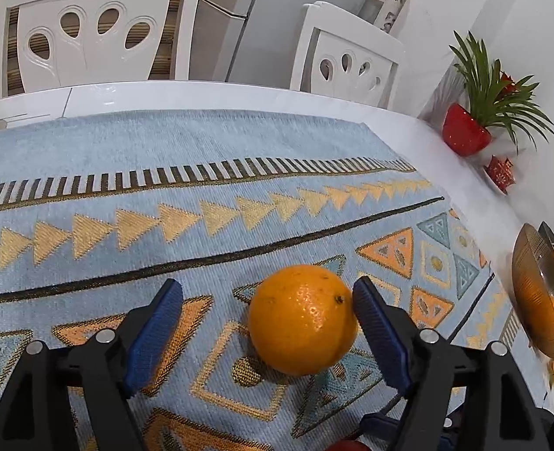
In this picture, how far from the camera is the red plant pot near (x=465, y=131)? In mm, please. 563
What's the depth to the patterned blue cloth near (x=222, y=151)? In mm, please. 222
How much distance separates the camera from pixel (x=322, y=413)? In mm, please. 121
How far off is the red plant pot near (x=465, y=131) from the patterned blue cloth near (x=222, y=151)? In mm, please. 674
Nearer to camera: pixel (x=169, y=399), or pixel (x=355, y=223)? pixel (x=169, y=399)
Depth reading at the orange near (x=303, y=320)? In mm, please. 107
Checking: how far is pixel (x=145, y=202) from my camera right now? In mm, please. 155
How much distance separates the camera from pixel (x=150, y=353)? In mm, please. 74
